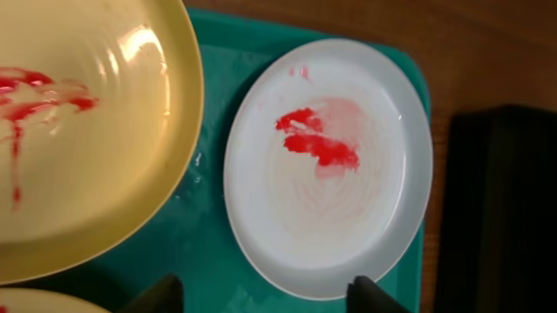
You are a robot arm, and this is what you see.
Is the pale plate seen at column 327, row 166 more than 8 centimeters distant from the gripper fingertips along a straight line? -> Yes.
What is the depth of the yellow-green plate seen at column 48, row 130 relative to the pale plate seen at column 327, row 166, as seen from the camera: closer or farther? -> Closer.
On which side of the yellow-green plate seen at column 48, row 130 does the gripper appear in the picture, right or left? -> Right.
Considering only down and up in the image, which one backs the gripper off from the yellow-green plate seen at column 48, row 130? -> Down.
